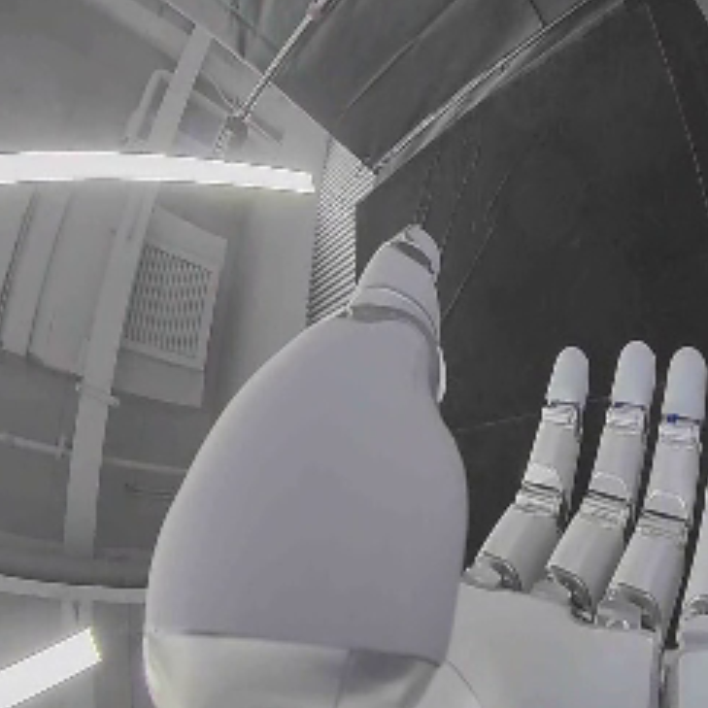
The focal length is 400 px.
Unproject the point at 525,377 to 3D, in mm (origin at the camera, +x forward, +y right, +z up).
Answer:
(805, 369, -41)

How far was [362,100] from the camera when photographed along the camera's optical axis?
49.77 inches

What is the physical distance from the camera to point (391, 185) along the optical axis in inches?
49.88

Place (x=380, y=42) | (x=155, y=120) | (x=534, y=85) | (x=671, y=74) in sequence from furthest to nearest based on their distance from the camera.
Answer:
(x=155, y=120) → (x=380, y=42) → (x=534, y=85) → (x=671, y=74)

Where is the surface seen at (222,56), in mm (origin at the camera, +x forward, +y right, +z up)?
(2179, -867, 1432)

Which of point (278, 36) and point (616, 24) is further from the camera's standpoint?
point (278, 36)

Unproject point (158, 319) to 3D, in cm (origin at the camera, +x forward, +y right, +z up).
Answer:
(179.5, -92.3, 12.9)

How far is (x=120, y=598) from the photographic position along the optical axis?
4.457 ft

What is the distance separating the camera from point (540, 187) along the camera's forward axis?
2.720ft

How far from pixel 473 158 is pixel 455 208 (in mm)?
123

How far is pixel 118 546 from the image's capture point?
5.036ft

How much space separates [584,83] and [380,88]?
2.213 ft

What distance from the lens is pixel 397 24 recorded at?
3.367 ft

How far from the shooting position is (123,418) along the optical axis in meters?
1.654

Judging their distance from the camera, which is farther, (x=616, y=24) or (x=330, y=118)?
(x=330, y=118)

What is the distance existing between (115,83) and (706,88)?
249.0 centimetres

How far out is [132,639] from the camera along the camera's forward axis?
4.635ft

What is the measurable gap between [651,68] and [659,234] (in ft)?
1.072

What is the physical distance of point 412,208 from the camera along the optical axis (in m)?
1.170

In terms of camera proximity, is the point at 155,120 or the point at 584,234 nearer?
the point at 584,234

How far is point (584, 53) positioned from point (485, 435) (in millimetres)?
803

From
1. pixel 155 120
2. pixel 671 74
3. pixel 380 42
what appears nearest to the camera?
pixel 671 74

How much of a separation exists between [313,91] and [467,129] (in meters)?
0.555
